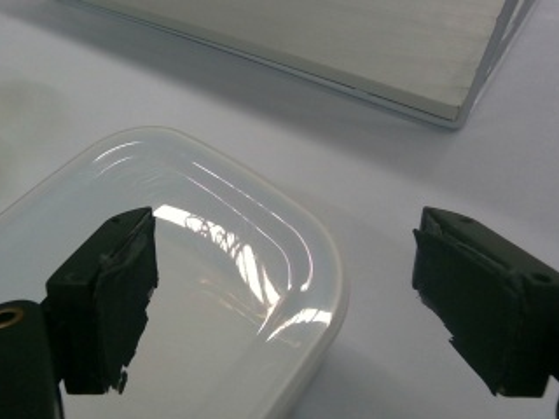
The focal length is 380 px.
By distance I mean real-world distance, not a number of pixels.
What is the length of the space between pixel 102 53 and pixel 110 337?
11.71 inches

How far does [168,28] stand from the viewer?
0.30m

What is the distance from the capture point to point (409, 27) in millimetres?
252

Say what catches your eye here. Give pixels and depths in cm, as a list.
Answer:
- white floor [320,42]: 25.2 cm
- translucent lid [193,329]: 17.0 cm

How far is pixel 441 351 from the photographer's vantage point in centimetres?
15.8

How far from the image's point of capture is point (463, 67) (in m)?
0.23

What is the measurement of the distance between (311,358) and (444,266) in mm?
88

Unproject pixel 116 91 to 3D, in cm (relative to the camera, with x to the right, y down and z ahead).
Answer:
(-12.0, -8.6, 26.9)

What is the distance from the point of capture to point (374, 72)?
0.23 metres

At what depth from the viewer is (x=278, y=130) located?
0.767ft

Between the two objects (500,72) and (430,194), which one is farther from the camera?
(500,72)

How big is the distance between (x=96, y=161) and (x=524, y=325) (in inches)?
9.16

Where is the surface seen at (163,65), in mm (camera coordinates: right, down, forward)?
(-88, -110, 282)

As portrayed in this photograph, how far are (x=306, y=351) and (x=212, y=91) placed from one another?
0.598ft

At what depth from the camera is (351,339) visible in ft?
0.53

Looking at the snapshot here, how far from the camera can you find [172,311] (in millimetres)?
175

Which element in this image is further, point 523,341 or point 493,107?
point 493,107

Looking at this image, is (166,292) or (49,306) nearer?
(49,306)
